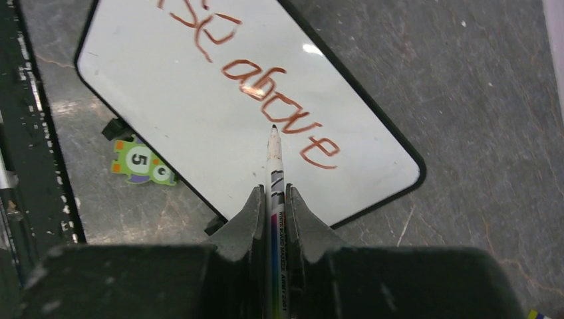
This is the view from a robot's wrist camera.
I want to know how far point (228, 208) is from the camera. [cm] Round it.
31 cm
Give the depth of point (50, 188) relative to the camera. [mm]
313 mm
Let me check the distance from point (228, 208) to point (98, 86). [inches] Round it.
7 in
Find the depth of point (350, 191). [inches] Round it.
10 in
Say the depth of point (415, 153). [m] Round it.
0.22 m
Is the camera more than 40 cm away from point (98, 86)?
No
